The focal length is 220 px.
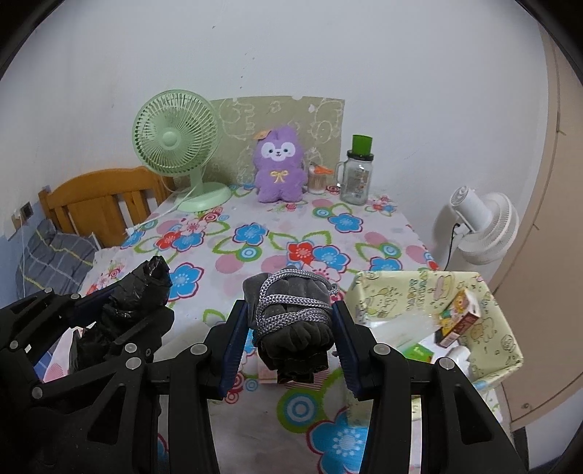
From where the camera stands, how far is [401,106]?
53.0 centimetres

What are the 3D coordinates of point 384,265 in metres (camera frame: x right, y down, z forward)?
(0.178, 0.030, 0.394)

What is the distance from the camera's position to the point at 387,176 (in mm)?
678

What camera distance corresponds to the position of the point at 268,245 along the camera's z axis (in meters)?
0.441

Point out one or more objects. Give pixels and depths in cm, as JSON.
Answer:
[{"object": "table", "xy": [254, 248], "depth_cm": 43.3}]

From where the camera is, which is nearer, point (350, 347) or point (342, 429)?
point (350, 347)

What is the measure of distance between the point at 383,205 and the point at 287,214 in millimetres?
286

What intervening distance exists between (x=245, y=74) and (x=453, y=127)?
70.5cm

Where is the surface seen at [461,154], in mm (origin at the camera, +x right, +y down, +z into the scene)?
(636, -353, 592)

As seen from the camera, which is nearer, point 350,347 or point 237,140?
point 350,347

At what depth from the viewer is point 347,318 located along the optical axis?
0.098m

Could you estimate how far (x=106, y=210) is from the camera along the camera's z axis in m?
0.704

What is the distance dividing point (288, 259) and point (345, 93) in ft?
1.691

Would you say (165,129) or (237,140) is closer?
(165,129)

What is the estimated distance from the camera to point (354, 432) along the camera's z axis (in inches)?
6.95

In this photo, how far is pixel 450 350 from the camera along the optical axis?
0.765 ft

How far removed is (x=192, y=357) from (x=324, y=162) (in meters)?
0.686

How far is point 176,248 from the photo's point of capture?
0.431 meters
